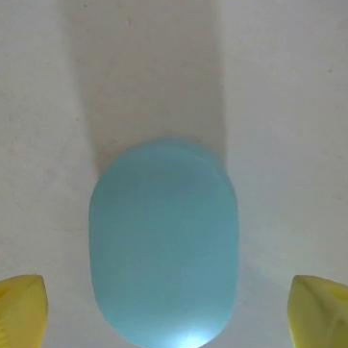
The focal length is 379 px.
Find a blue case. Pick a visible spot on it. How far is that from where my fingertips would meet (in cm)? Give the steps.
Where the fingertips would meet: at (167, 294), depth ≈ 9.4 cm
Blue case: at (162, 246), depth ≈ 9.6 cm
Ahead = object depth − fingertip depth = 9.6 − 9.4 = 0.2 cm
Right of the fingertips ≈ -0.1 cm
Down from the fingertips ≈ -1.2 cm
Distance = √(ahead² + right² + down²) = √(0.2² + (-0.1)² + (-1.2)²) = 1.2 cm
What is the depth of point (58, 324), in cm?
13.7
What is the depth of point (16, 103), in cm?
12.3
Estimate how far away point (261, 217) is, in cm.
11.9
